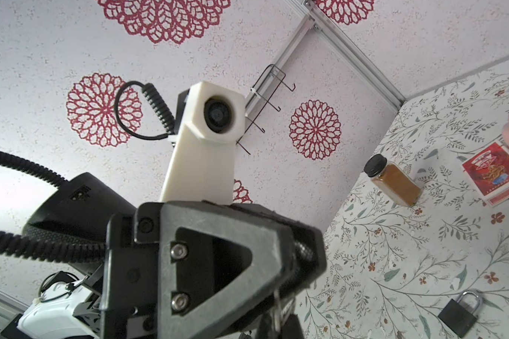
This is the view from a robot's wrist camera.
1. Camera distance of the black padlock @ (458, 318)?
approximately 29.1 centimeters
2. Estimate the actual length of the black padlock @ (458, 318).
approximately 5.2 centimeters
